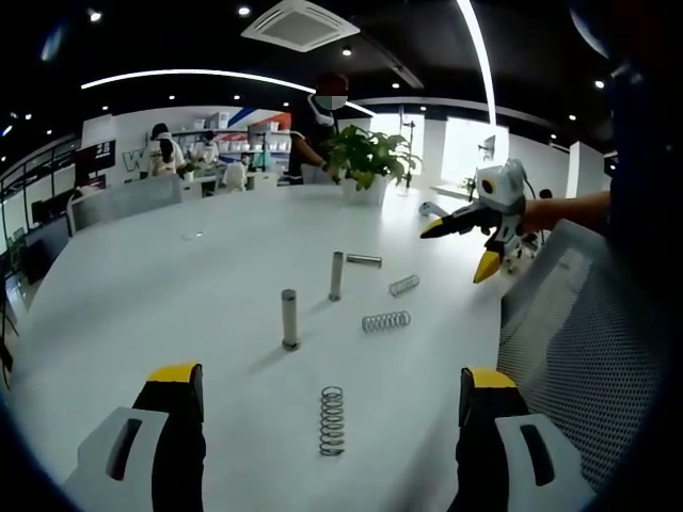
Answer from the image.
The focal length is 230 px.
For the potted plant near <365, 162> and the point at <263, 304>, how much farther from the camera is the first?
About 53.5 centimetres further away.

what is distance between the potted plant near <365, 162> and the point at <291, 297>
My estimate is 75.1 centimetres.

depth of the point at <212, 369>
Estimated at 15.6 centimetres.

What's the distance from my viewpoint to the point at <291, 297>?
That's 17.2 centimetres.

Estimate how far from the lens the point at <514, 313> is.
Looks like 24.1 centimetres.

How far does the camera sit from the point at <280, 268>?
Somewhere near 33.9 centimetres.

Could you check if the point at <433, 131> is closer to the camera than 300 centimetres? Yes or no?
no

